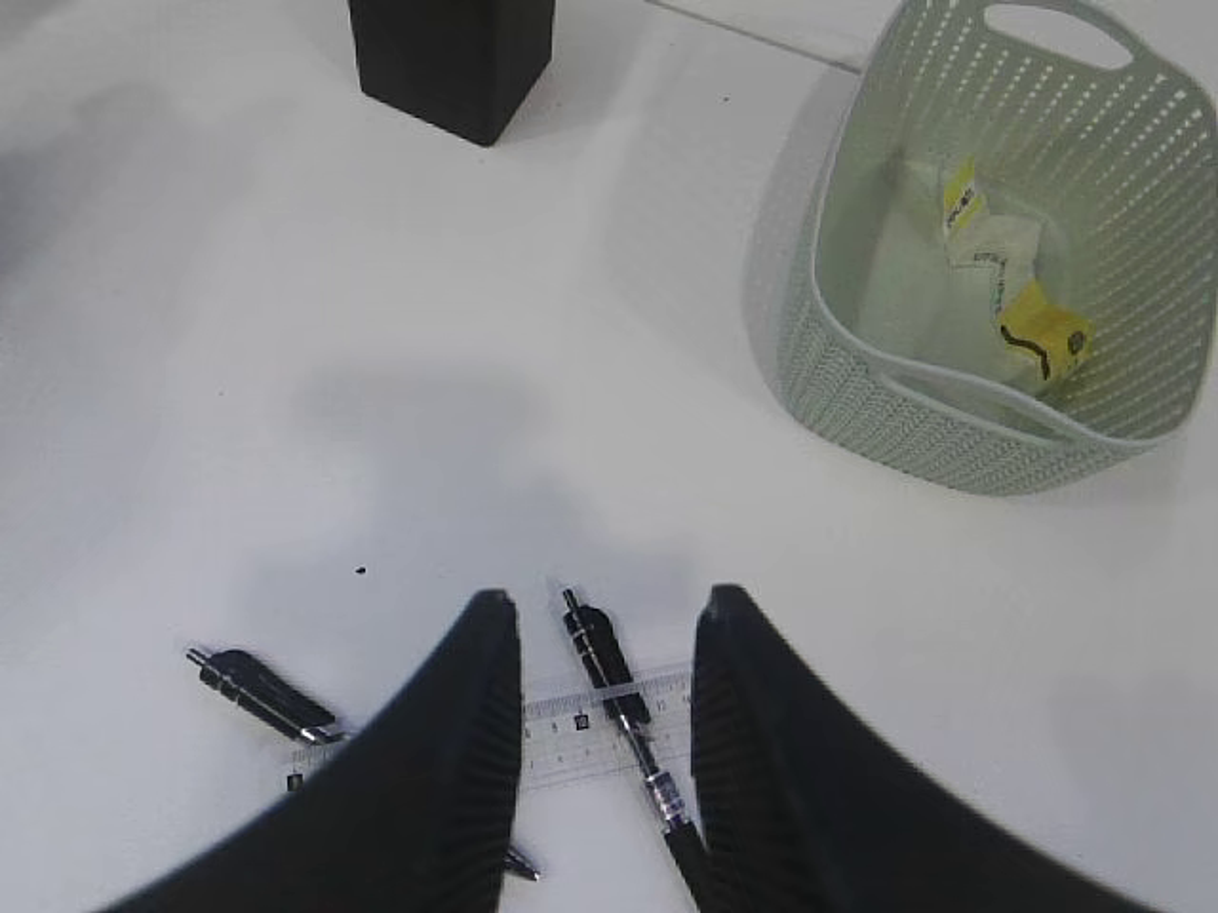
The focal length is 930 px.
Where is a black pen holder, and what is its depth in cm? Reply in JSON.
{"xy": [453, 65], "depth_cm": 42.4}
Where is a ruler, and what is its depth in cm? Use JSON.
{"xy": [573, 742], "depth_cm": 33.7}
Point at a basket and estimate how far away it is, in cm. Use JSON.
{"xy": [1100, 153], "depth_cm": 45.7}
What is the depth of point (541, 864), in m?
0.33
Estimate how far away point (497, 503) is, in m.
0.38
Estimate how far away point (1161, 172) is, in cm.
43.1
